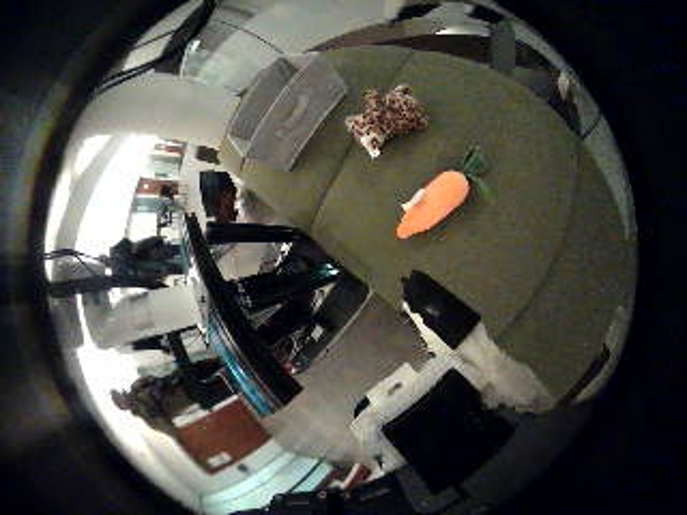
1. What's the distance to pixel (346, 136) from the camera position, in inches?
The camera is 15.1 in from pixel (346, 136).
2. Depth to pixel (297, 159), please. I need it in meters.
0.476 m, roughly.
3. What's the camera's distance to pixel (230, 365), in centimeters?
I'd say 24.9 cm.
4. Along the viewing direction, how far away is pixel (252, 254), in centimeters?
148.2 cm.
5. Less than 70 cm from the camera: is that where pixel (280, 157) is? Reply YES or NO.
YES
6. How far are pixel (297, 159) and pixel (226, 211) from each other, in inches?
approx 45.3 in
